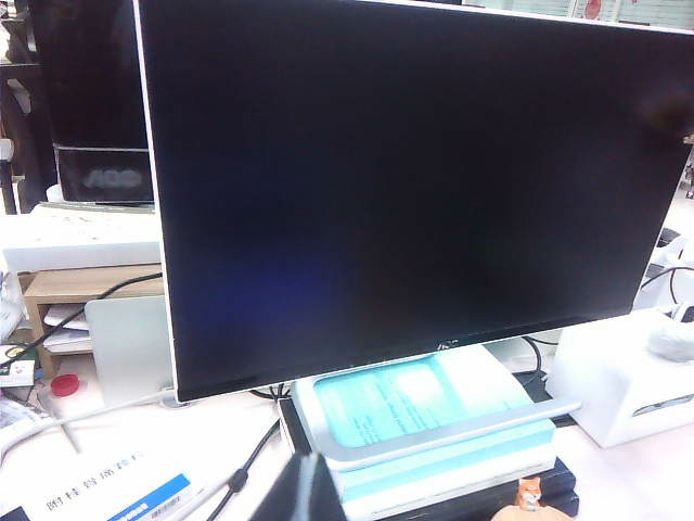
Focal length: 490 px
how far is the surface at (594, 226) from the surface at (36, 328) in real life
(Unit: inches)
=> 27.1 inches.
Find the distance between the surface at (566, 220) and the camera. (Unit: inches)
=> 18.8 inches.
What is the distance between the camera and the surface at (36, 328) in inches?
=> 25.6 inches.
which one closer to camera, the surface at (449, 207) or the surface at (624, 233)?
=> The surface at (449, 207).
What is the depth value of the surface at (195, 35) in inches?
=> 11.9 inches.
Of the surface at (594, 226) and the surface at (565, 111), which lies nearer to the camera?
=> The surface at (565, 111).
